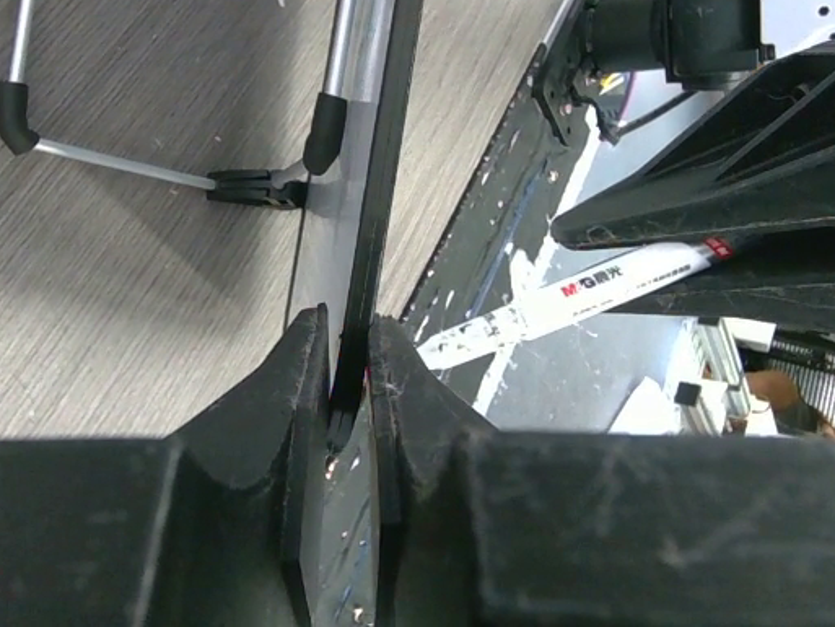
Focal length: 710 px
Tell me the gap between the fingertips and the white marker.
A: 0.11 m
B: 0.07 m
B
